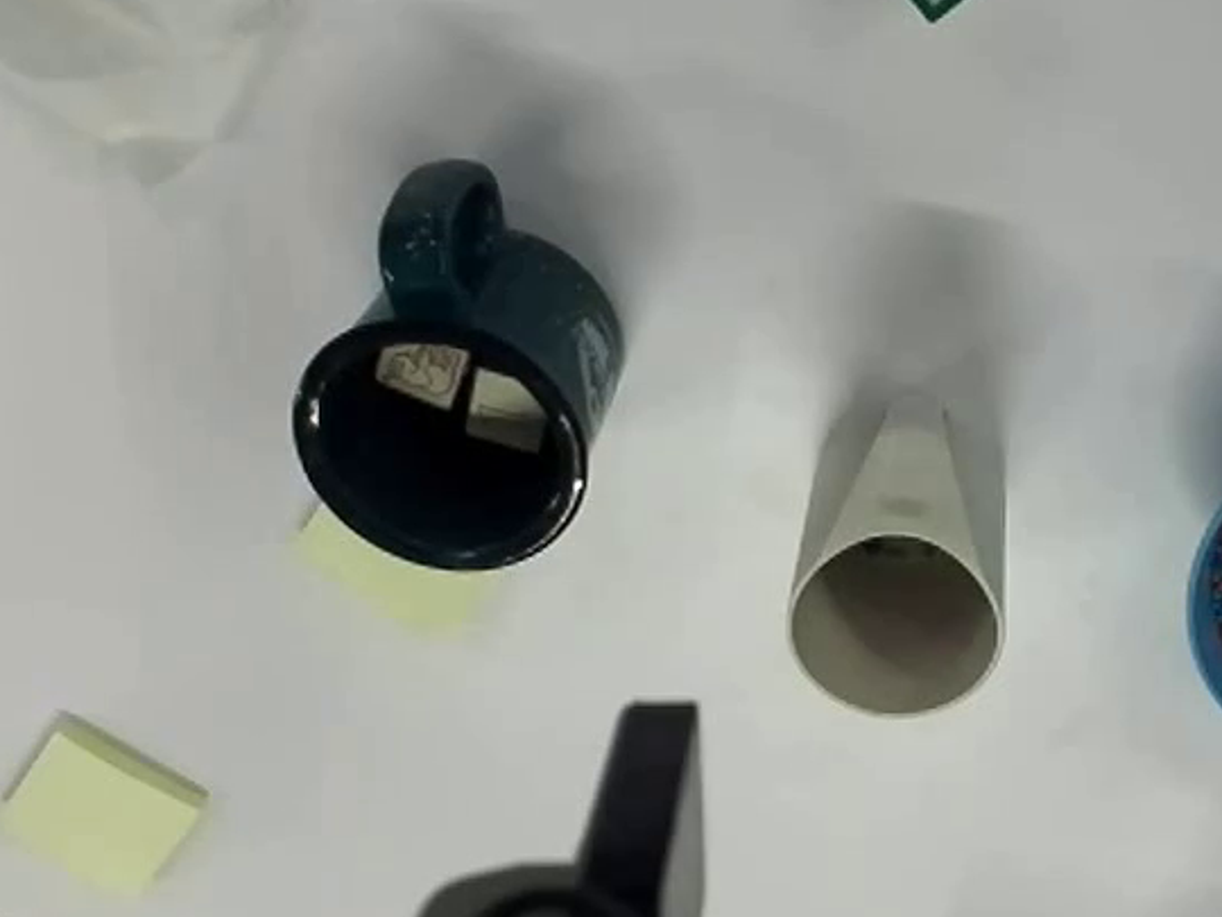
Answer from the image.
* **the small block at (x=98, y=807)_width:** 8 cm
* **camera-to-small block at (x=98, y=807) distance:** 82 cm
